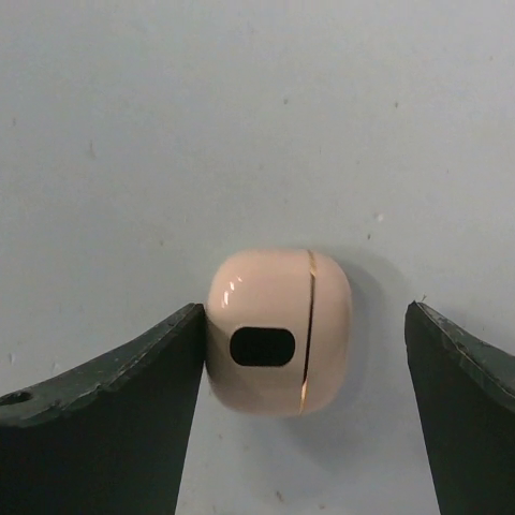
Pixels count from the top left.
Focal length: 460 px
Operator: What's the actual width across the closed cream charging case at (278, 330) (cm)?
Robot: 4.1 centimetres or so.
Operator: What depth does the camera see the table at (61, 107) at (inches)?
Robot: Maybe 5.2 inches.
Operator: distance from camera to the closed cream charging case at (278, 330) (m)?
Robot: Its depth is about 0.130 metres.
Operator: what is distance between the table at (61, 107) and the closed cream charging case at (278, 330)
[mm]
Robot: The distance is about 89 millimetres.
